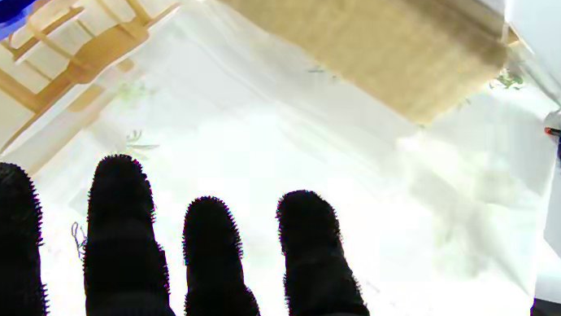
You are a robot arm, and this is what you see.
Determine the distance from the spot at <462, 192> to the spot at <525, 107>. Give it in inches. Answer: 17.4 in
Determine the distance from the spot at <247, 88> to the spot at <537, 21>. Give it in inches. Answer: 58.9 in
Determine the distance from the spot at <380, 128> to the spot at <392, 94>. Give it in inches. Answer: 32.3 in
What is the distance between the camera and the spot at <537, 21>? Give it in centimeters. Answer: 179.2 cm
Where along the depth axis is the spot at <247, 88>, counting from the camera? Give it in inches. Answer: 32.6 in
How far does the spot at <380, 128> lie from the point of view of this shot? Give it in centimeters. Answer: 91.7 cm
